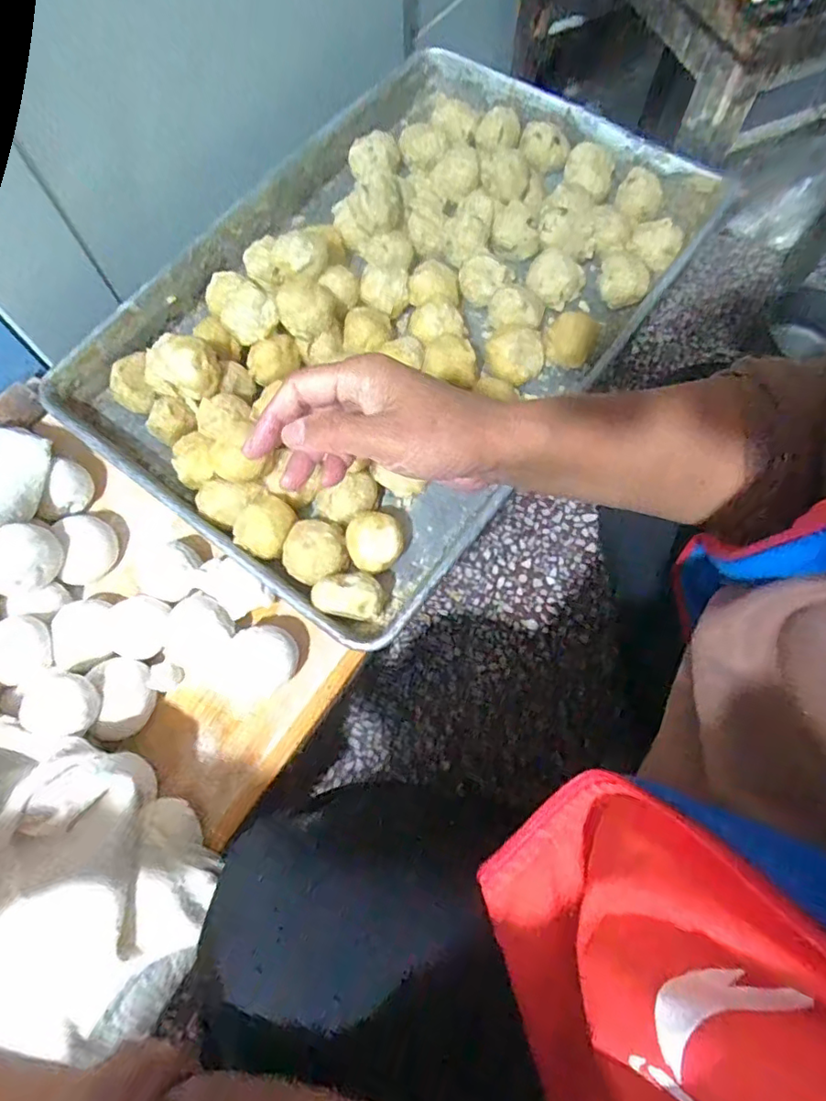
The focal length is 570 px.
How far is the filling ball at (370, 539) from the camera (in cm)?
46.9
